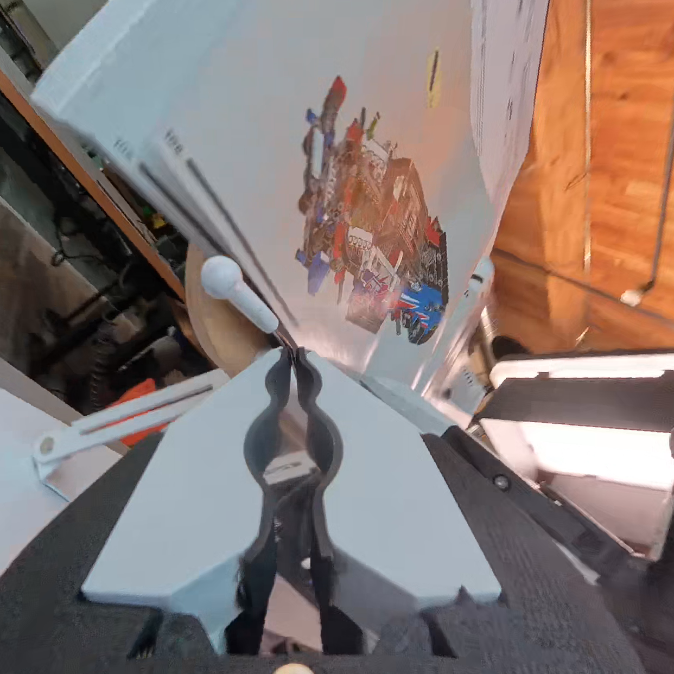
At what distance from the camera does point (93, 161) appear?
152.1 centimeters.
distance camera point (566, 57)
Point (566, 57) sits about 300.5 centimeters away.
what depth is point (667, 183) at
Roughly 305.6 centimeters from the viewpoint.
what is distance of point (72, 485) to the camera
That's 25.5 centimeters.
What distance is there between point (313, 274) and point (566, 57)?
~348.8 centimeters
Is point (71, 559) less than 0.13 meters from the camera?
yep
